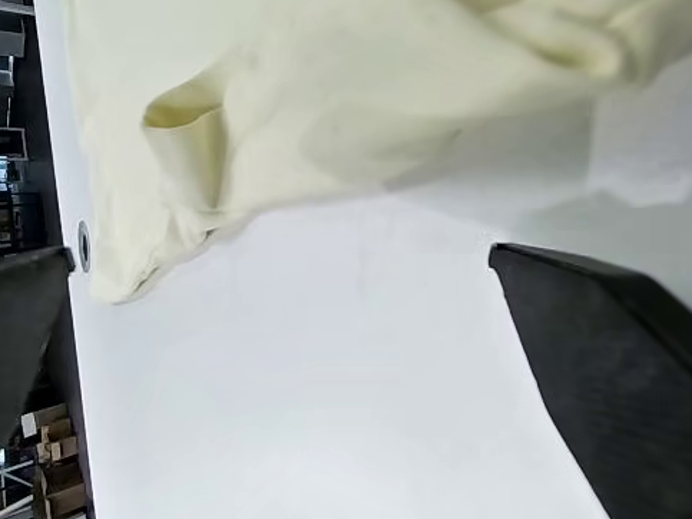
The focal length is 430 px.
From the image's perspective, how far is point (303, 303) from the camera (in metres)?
0.18

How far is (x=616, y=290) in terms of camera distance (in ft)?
0.21

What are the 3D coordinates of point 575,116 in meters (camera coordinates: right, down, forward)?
(0.050, -0.031, 0.098)

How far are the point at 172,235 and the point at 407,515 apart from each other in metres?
0.20

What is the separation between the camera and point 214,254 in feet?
0.78

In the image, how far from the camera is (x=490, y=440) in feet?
0.40

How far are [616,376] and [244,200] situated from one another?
0.16 meters

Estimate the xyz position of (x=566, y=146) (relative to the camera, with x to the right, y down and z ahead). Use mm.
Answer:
(49, -25, 100)

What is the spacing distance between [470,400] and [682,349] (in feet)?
0.24

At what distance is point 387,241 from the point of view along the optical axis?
0.14 metres

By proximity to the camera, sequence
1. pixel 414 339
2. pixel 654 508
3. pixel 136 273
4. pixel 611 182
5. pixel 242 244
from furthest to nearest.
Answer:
1. pixel 136 273
2. pixel 242 244
3. pixel 414 339
4. pixel 611 182
5. pixel 654 508

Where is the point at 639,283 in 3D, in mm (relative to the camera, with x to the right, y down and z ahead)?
(42, 3, 66)

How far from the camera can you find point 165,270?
0.30m

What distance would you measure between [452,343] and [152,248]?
0.783 ft

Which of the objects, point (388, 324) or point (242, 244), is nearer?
point (388, 324)

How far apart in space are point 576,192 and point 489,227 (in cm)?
2.2

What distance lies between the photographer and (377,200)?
0.470 ft

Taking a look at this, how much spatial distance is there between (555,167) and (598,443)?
60mm

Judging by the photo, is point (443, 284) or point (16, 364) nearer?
point (16, 364)

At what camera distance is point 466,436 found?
12.7 cm

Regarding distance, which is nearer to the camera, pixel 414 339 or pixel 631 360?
pixel 631 360

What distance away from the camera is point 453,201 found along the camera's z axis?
0.12 metres

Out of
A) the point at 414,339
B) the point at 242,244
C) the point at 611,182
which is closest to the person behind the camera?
the point at 611,182
